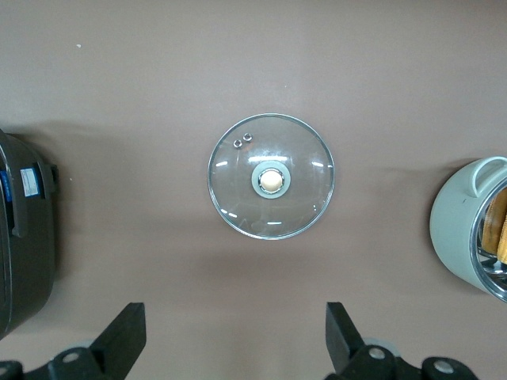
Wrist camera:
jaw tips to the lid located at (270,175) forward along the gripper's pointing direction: 41.4 centimetres.
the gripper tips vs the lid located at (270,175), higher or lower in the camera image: Lower.
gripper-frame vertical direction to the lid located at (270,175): Up.
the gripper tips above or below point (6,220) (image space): Below.
